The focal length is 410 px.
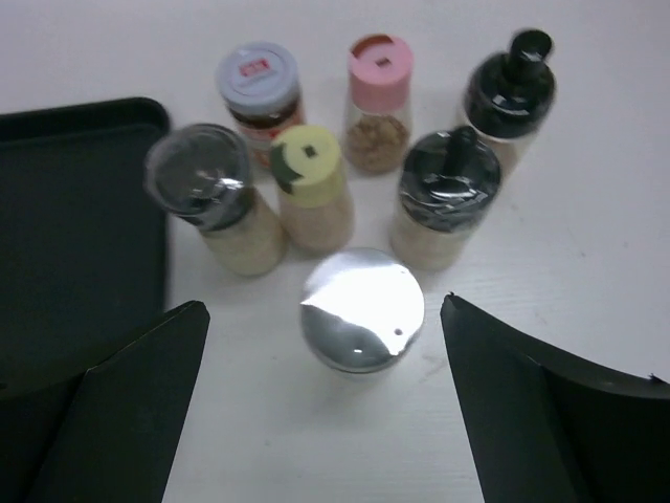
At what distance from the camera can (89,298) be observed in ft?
1.166

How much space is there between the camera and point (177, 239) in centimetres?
37.0

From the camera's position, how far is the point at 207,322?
0.150m

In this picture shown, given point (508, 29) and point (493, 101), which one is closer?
point (493, 101)

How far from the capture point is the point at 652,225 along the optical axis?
34.7 cm

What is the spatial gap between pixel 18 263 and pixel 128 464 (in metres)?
0.370

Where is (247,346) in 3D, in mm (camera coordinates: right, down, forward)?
(-73, 74, 335)

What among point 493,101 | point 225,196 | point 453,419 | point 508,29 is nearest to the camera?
point 225,196

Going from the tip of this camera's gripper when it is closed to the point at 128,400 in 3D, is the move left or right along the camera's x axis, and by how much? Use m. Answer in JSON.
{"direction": "left", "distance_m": 0.043}

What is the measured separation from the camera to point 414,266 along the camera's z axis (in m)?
0.343

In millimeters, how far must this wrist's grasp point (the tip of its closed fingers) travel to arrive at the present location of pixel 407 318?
53

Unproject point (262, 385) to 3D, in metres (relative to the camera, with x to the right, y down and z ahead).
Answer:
(-0.059, 0.102, 0.324)

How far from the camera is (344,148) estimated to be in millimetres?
388

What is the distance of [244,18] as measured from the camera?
0.455m

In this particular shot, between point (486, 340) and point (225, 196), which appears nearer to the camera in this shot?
point (486, 340)

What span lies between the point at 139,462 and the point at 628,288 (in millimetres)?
368

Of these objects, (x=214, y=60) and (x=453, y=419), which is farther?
(x=214, y=60)

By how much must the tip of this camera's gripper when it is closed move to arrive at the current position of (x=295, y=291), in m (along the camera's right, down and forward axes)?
(-0.030, 0.012, 0.199)

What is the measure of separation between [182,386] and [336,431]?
0.211m

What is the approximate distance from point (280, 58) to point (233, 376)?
0.250 metres

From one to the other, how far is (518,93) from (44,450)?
0.956 ft

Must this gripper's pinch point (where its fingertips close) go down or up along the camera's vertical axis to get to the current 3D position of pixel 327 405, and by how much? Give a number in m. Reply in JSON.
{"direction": "down", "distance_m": 0.096}

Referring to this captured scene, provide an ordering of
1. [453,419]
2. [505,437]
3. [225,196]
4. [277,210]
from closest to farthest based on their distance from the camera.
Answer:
[505,437] < [225,196] < [453,419] < [277,210]

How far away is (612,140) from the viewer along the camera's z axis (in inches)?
14.85

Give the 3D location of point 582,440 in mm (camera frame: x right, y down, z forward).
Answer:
(38, 29, 63)

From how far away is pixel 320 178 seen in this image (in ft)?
0.861

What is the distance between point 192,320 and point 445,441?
241 millimetres
